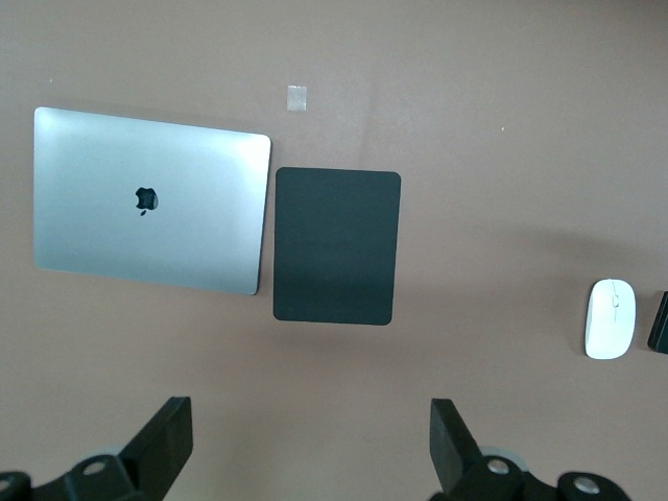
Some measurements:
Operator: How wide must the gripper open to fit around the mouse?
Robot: About 6.3cm
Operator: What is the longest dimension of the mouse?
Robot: About 11.0cm
